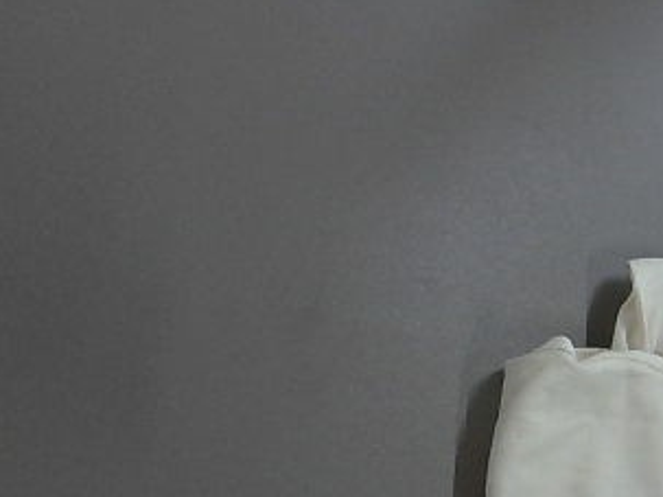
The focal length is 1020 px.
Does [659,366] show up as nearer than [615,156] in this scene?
Yes

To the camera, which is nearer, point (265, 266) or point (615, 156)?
point (265, 266)

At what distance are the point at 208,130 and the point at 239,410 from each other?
0.289ft

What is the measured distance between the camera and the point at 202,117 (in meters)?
0.32

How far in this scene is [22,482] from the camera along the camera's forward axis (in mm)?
267

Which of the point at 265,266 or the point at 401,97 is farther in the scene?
the point at 401,97

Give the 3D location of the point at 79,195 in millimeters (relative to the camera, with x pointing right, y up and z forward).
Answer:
(-72, 15, 299)

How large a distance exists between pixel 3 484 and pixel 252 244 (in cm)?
9.6

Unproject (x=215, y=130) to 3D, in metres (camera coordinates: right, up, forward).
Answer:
(-0.036, 0.037, 0.321)

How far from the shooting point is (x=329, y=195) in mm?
326

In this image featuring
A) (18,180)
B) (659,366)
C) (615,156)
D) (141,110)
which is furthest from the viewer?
(615,156)

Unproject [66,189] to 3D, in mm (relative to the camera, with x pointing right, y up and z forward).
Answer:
(-76, 17, 298)

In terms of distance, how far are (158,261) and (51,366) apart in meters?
0.04

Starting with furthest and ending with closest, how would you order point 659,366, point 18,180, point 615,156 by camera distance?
point 615,156, point 659,366, point 18,180

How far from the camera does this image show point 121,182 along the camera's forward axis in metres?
0.30

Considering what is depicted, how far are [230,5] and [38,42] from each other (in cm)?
6.4

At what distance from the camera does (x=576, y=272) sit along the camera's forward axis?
34.8 centimetres

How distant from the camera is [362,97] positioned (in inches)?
13.52

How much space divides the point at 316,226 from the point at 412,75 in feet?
0.23

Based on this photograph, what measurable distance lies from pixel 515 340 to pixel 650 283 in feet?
0.18

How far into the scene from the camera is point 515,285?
33.8 cm

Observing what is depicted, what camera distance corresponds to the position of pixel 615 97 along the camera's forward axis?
0.38m

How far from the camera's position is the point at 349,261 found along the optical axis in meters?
0.32
